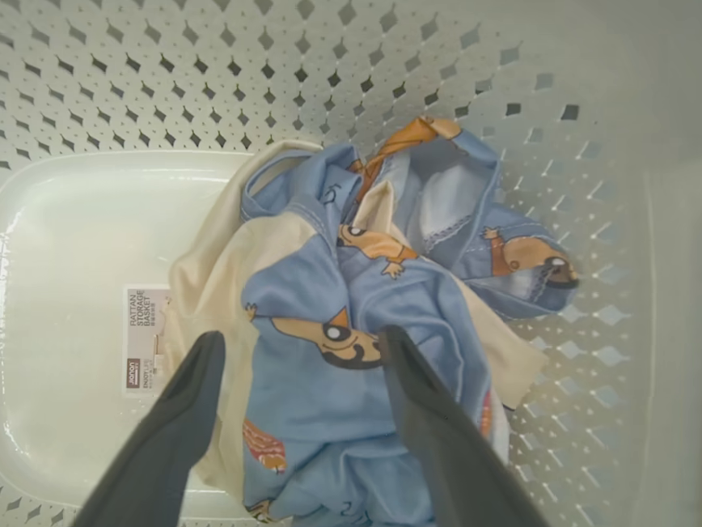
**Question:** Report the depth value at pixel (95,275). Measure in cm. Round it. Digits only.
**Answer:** 18

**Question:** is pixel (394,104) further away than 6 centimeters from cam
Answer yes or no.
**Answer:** Yes

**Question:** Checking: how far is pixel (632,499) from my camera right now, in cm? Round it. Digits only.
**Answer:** 12

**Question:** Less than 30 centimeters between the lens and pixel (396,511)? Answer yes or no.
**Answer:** Yes

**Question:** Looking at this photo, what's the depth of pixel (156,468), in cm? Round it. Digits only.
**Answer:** 6

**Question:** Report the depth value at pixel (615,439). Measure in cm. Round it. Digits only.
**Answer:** 12

